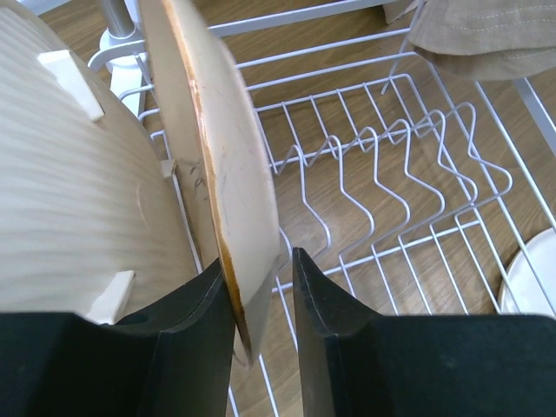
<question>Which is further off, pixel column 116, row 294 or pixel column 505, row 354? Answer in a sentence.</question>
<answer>Pixel column 116, row 294 sits farther back.</answer>
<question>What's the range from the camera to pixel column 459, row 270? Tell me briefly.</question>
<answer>Roughly 32.4 cm from the viewpoint.</answer>
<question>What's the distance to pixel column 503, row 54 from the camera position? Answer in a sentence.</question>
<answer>The camera is 20.0 cm from pixel column 503, row 54.</answer>
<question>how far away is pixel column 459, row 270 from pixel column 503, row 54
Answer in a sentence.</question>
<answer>That's roughly 19.9 cm.</answer>
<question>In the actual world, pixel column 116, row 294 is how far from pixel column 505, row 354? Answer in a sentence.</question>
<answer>I get 12.8 cm.</answer>
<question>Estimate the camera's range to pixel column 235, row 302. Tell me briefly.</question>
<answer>Roughly 11.3 cm.</answer>
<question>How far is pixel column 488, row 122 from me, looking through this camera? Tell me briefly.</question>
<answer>About 37.5 cm.</answer>
